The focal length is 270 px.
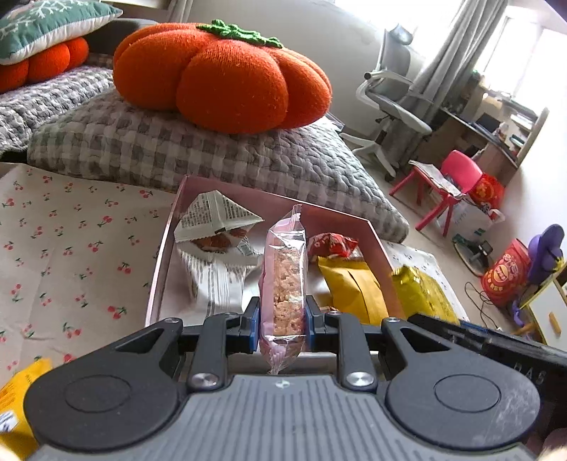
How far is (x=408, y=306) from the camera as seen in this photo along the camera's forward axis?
0.572ft

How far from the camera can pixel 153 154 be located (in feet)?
0.955

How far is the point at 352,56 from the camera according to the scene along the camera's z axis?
1715 mm

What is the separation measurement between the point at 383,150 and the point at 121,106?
79.12 inches

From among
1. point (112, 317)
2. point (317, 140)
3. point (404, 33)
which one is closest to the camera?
point (112, 317)

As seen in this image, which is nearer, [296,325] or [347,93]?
[296,325]

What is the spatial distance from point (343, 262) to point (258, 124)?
197 mm

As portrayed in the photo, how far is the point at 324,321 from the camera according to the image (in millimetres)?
109

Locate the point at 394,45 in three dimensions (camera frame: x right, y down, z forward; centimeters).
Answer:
(82.5, -142.0, 138.4)

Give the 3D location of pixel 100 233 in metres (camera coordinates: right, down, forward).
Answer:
(-0.190, -0.009, 0.230)

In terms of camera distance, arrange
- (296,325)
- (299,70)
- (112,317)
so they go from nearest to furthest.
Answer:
(296,325), (112,317), (299,70)

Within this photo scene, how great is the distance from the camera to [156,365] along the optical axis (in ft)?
0.202

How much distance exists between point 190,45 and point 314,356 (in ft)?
1.202

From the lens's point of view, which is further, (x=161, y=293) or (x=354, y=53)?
(x=354, y=53)

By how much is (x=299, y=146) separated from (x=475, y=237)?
5.242ft

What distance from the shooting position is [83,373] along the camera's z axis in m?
0.050

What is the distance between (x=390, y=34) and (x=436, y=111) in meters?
0.755

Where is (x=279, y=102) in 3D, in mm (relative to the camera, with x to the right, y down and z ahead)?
(-3, -170, 291)

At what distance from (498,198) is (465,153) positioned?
0.410 m

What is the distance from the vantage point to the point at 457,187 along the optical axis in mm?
1359

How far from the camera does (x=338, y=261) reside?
0.967 feet

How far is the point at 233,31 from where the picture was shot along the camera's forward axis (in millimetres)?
291
